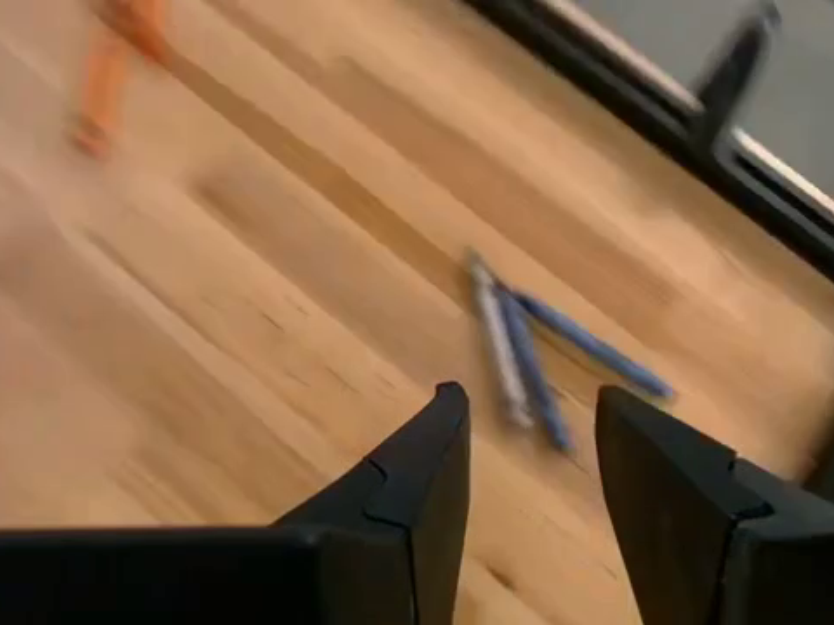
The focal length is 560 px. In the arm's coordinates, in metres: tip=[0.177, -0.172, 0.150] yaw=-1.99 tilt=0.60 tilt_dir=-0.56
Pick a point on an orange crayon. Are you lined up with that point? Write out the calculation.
Orange crayon: pixel (101, 87)
Going straight down, the gripper lands at: (477, 431)
Error right in the picture: about -0.199 m
Error up in the picture: about 0.171 m
Picture right, in the arm's axes = (cos(yaw), sin(yaw)) = (cos(-1.99), sin(-1.99)) = (-0.407, -0.913)
Picture up, in the arm's axes = (-sin(yaw), cos(yaw)) = (0.913, -0.407)
Move = error right * picture right + error up * picture up = -0.199 * (-0.407, -0.913) + 0.171 * (0.913, -0.407) = (0.237, 0.112) m
Target = tip + move = (0.177, -0.172) + (0.237, 0.112) = (0.414, -0.060) m
Length of the move = sqrt(0.237^2 + 0.112^2) = 0.262 m
Lined up (within 0.02 m)? 0.262 >= 0.02, so no
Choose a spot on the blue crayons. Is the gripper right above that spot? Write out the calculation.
Blue crayons: pixel (529, 360)
Going straight down, the gripper lands at: (477, 431)
Error right in the picture: about 0.024 m
Error up in the picture: about 0.034 m
Picture right, in the arm's axes = (cos(yaw), sin(yaw)) = (cos(-1.99), sin(-1.99)) = (-0.407, -0.913)
Picture up, in the arm's axes = (-sin(yaw), cos(yaw)) = (0.913, -0.407)
Move = error right * picture right + error up * picture up = 0.024 * (-0.407, -0.913) + 0.034 * (0.913, -0.407) = (0.021, -0.036) m
Target = tip + move = (0.177, -0.172) + (0.021, -0.036) = (0.198, -0.208) m
Length of the move = sqrt(0.021^2 + (-0.036)^2) = 0.042 m
Lined up (within 0.02 m)? 0.042 >= 0.02, so no
